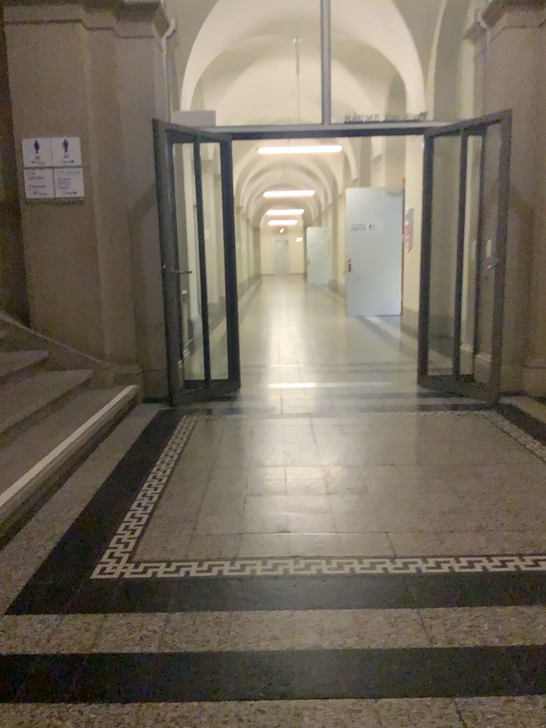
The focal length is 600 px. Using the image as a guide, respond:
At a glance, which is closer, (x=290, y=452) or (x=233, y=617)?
(x=233, y=617)

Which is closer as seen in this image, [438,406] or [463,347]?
[438,406]

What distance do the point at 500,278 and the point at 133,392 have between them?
2943 millimetres

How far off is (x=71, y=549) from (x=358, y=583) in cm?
113

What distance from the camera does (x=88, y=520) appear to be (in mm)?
2631

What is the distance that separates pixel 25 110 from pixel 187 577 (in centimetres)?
375

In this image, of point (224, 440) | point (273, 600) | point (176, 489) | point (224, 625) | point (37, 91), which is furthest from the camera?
point (37, 91)

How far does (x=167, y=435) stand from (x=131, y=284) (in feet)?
4.87

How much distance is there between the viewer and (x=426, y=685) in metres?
1.59

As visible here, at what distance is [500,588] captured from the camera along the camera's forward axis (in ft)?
6.63

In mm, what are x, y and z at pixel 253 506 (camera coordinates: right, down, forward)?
(-86, 688, 2758)

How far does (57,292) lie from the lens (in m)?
4.57

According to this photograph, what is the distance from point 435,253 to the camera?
197 inches

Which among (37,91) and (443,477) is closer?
(443,477)

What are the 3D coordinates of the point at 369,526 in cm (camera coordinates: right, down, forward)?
(41, 71, 251)

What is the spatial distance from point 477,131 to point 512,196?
1.91 feet

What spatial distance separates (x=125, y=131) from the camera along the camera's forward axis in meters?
4.59

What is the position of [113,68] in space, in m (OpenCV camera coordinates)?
(-1.19, -2.16, 4.52)

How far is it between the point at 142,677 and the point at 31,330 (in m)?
3.54

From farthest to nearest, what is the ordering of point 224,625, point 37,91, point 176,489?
point 37,91 > point 176,489 > point 224,625

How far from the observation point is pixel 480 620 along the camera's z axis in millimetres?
1852

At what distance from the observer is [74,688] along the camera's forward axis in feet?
5.18

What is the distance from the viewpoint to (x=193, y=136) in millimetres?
4484
